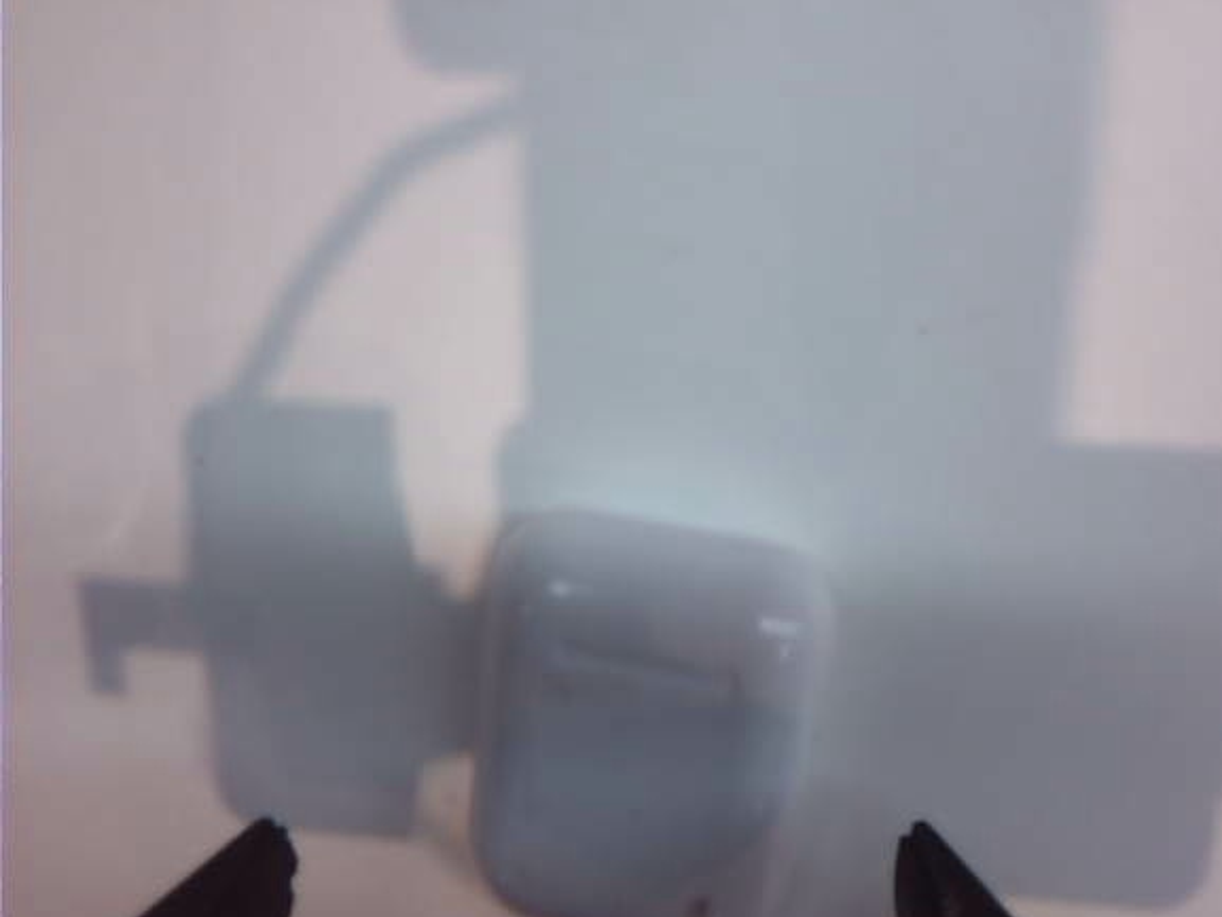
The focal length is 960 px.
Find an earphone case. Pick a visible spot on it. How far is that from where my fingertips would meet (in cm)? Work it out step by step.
Where the fingertips would meet: at (599, 858), depth: about 9.6 cm
Earphone case: at (647, 721), depth: about 12.3 cm
Ahead = object depth - fingertip depth = 12.3 - 9.6 = 2.7 cm
Right of the fingertips: about 0.3 cm
Down from the fingertips: about -0.7 cm
Distance = sqrt(ahead^2 + right^2 + down^2) = sqrt(2.7^2 + 0.3^2 + (-0.7)^2) = 2.8 cm
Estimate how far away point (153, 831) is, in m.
0.152
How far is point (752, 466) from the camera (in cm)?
12.9
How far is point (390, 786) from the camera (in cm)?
14.6
